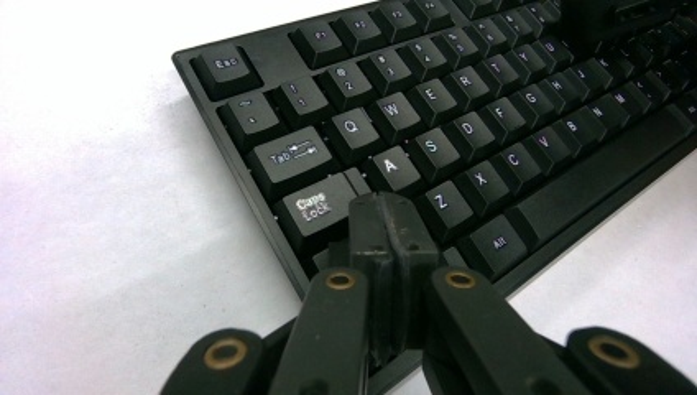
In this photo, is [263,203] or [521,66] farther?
[521,66]

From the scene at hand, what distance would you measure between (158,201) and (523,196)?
0.13 metres

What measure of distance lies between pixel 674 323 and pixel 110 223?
0.21 meters

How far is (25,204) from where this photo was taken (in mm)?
110

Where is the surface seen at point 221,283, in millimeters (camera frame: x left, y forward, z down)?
(40, 113, 27)

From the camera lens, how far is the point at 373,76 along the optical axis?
0.449ft

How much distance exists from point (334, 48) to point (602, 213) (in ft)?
0.40

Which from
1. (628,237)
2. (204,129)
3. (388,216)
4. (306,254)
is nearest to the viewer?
(388,216)

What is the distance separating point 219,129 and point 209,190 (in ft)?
0.07

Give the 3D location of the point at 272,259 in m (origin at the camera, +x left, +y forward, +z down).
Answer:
(0.026, 0.119, 0.021)

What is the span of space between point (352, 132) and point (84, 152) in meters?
0.09

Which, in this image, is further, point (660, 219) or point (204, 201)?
point (660, 219)

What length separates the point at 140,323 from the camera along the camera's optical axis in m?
0.10

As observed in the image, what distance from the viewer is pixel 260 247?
0.12m

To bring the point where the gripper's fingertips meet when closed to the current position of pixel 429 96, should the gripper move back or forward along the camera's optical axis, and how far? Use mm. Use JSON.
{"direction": "forward", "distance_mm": 23}

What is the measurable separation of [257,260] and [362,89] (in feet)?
0.23

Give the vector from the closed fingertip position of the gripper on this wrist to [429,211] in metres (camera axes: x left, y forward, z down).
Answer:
(-0.018, 0.006, -0.003)

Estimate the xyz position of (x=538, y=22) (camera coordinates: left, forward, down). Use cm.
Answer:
(-9.2, 17.1, -8.5)

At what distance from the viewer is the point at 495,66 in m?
0.15

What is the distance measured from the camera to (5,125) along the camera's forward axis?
0.12m

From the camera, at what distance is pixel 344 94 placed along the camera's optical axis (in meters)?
0.13

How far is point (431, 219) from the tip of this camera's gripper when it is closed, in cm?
1.9

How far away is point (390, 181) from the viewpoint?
0.12 meters

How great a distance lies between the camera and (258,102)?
0.12 m

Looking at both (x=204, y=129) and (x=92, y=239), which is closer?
(x=92, y=239)

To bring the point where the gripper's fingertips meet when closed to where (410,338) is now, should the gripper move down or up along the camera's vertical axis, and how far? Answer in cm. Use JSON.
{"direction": "down", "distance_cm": 2.2}

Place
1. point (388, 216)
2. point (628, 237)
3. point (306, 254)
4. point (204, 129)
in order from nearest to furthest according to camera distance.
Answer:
point (388, 216) → point (306, 254) → point (204, 129) → point (628, 237)
